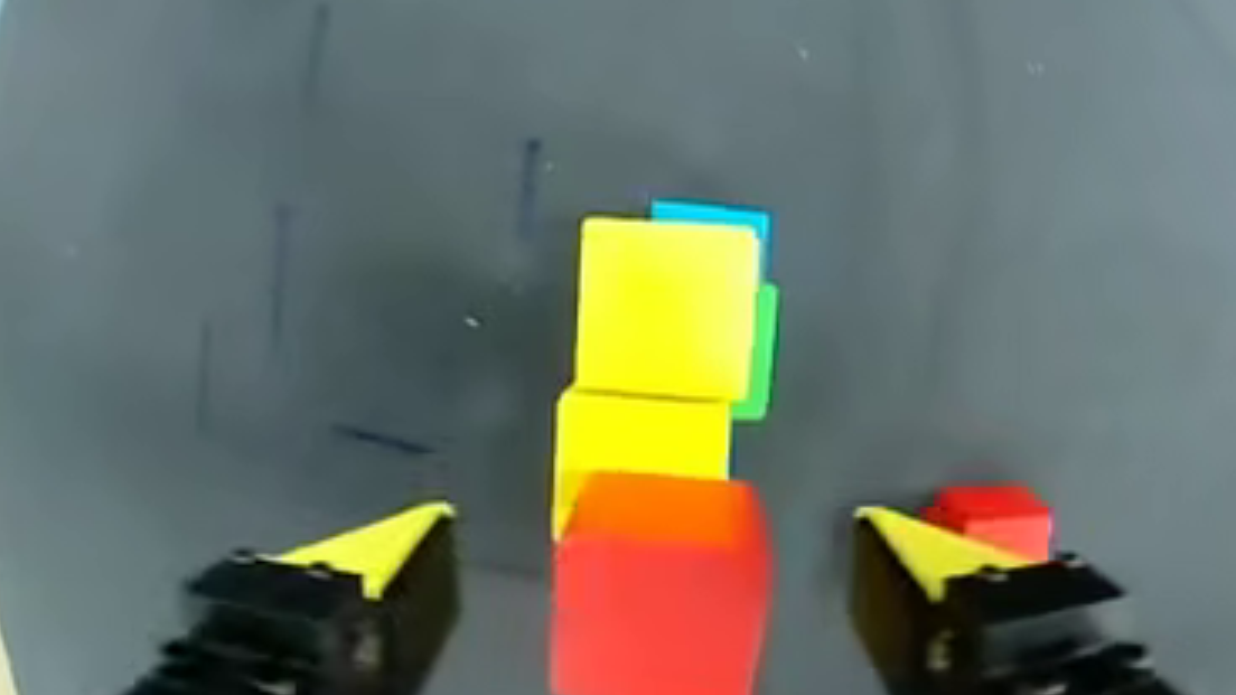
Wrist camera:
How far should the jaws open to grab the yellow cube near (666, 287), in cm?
3.1 cm.

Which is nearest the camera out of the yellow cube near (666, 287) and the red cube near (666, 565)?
The red cube.

